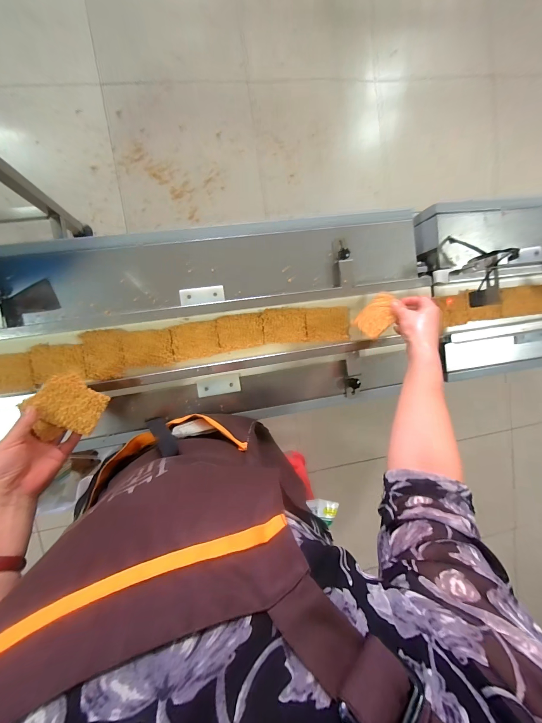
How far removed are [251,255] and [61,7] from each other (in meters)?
1.465

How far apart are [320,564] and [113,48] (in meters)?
1.792

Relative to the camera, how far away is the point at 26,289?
511mm

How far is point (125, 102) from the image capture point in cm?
114.7

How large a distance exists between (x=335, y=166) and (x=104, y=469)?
140.9 centimetres

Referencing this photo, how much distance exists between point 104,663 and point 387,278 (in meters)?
0.648

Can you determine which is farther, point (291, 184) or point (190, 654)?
point (291, 184)

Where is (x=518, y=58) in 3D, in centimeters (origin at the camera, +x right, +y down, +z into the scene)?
(140.9, -172.8, 163.1)

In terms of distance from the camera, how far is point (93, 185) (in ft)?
3.793

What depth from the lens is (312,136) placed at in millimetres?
1227

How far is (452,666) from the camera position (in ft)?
0.512

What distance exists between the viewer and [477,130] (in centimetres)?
128.5

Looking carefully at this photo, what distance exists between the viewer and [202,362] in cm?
56.0

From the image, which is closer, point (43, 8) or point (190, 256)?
point (190, 256)

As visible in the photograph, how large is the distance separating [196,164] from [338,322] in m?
0.988

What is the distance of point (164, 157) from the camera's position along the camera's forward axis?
1.166 meters

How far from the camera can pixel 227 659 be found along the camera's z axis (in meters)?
0.149

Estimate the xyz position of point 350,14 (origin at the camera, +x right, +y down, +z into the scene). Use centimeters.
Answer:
(32.2, -140.7, 116.1)

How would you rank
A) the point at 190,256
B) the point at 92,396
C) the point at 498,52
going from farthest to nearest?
the point at 498,52 > the point at 190,256 > the point at 92,396

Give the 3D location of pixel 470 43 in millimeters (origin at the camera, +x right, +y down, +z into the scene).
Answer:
(932, -1481, 1334)

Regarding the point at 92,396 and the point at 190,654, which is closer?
the point at 190,654

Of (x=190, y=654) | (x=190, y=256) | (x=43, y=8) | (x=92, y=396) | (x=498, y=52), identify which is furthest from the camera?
(x=498, y=52)

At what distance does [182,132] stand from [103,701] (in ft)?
5.102
